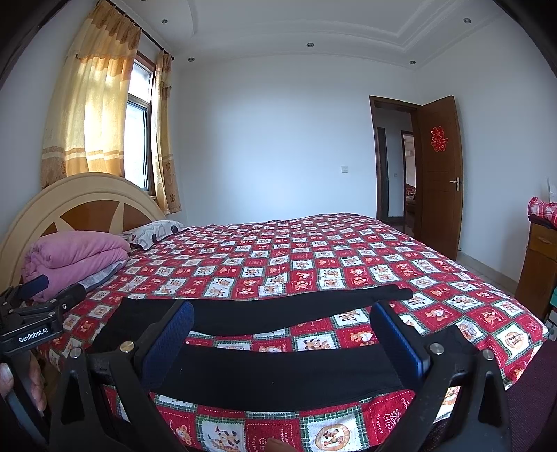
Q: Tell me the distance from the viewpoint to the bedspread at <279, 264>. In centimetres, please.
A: 84.9 cm
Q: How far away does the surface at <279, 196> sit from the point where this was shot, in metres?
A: 2.547 m
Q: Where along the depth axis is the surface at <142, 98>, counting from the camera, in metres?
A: 1.468 m
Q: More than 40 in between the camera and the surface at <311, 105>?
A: yes
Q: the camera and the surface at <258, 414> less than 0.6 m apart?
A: yes
